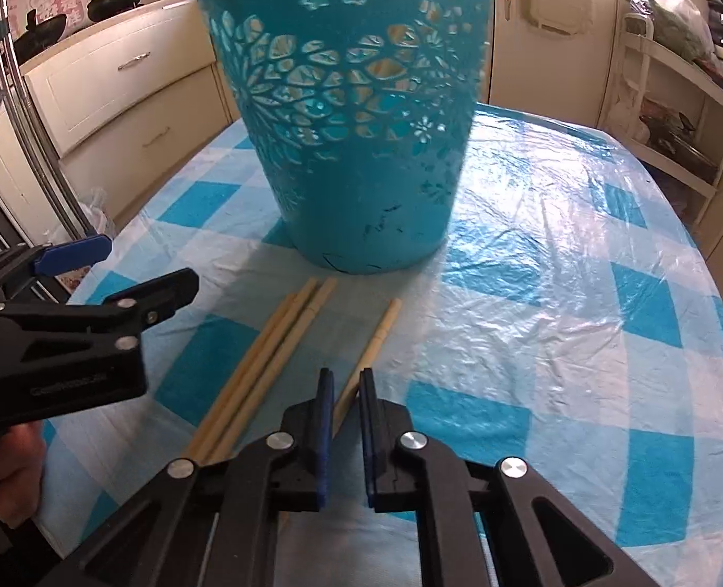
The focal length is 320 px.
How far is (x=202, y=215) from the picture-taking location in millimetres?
216

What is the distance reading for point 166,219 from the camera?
218mm

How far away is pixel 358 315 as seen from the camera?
15.2 cm

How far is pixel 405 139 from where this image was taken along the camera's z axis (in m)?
0.11

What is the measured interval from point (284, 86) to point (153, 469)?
0.532 feet

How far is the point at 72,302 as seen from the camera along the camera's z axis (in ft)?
0.55

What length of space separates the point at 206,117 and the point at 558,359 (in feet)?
4.90

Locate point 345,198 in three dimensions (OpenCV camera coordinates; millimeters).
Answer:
(-6, -39, 128)

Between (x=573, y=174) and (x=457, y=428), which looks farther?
(x=573, y=174)

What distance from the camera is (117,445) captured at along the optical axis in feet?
0.36

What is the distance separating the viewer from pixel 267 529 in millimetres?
50

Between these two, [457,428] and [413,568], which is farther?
[457,428]

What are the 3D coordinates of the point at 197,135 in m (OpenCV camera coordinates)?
(-0.695, -0.689, 1.133)

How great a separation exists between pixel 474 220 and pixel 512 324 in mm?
78

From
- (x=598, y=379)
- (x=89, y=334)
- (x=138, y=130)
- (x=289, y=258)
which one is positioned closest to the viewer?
(x=89, y=334)

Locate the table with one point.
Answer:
(582, 286)

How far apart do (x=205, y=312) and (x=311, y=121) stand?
0.11m

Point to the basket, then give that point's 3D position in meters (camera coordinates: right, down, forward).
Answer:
(358, 124), at (0.000, -0.058, 0.099)

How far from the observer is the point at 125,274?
0.18m
